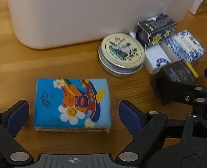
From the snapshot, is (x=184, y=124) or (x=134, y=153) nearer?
(x=134, y=153)

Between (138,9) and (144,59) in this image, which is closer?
(138,9)

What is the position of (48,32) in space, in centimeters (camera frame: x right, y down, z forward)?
(-5.3, -5.0, 16.9)

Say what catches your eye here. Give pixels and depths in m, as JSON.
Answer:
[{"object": "blue cartoon tissue pack", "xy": [72, 104], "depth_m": 0.141}]

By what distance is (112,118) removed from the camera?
0.176 meters

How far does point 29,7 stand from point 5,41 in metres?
0.081

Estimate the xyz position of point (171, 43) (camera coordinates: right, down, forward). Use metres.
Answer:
(0.090, -0.049, 0.224)

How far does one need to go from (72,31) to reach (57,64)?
39mm

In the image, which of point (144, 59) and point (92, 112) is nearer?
point (92, 112)

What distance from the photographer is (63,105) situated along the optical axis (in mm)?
139

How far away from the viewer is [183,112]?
19.8 centimetres

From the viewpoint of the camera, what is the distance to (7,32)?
0.659 feet

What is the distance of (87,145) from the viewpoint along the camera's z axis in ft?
0.517

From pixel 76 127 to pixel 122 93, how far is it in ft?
0.244

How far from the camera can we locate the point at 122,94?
0.193 meters

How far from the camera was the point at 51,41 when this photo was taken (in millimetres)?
184

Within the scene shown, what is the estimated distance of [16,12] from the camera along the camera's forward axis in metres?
0.145

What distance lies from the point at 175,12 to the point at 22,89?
0.227m
